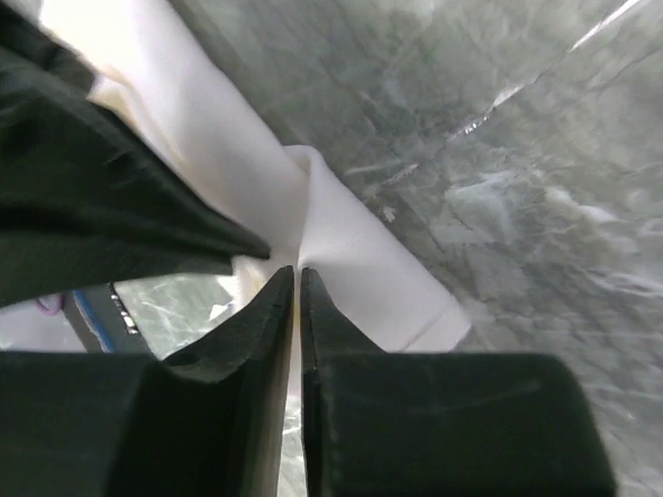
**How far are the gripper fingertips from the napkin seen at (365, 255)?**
I estimate 27 mm.

